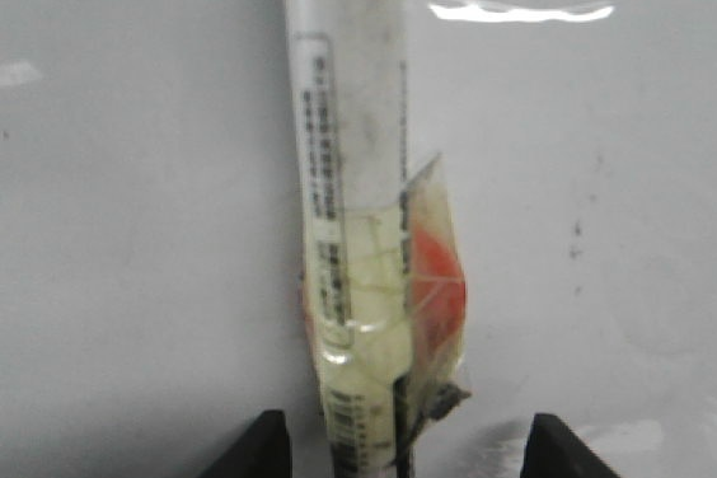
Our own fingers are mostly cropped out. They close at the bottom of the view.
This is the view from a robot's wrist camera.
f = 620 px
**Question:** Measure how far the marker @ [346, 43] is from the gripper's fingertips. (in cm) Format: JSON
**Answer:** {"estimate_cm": 7.3}

